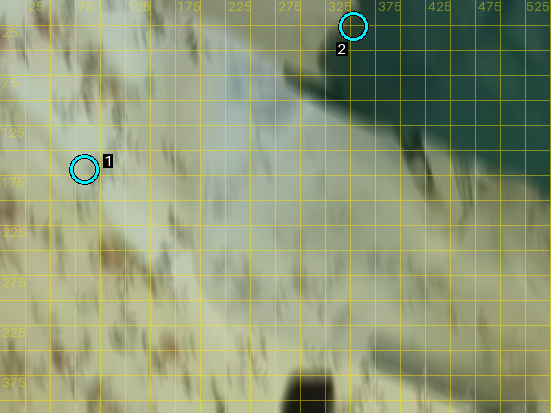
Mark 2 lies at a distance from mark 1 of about 0.498 m.
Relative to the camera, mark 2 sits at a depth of 0.508 m.
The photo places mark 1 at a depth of 0.952 m.
